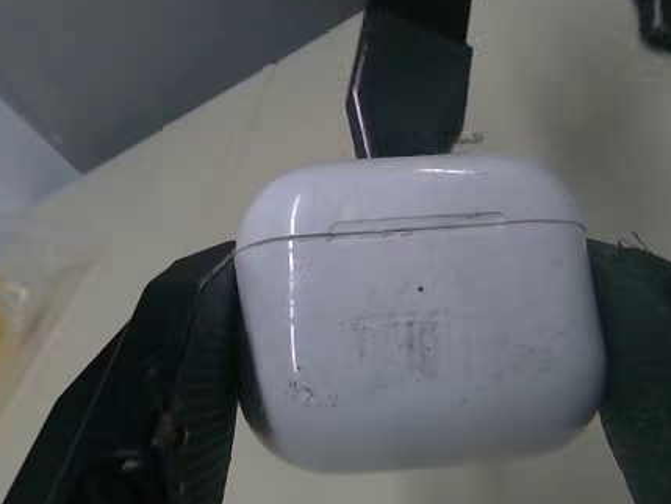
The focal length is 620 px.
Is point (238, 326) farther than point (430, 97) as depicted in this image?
No

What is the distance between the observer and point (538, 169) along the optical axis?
89 millimetres

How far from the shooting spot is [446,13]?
14.8 centimetres

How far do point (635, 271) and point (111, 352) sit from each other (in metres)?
0.065

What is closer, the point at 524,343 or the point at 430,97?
the point at 524,343

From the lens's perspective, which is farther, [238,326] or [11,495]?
[238,326]

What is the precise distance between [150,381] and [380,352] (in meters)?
0.029

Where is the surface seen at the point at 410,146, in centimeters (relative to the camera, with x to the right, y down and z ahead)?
(1.7, -2.4, 13.5)

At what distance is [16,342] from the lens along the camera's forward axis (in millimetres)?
508

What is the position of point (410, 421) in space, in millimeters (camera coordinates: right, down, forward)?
(10, 22, 80)

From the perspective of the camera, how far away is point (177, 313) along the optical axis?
0.246ft

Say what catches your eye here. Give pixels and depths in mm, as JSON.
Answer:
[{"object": "closed earbud case", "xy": [418, 307], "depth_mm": 81}]

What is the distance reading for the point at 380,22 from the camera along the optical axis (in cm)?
14.1

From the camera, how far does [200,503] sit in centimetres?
7.2

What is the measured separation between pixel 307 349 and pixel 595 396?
0.129ft

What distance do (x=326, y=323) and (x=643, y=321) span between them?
0.040m

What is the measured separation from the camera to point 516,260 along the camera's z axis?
0.083 m

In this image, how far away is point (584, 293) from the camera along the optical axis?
8.4cm
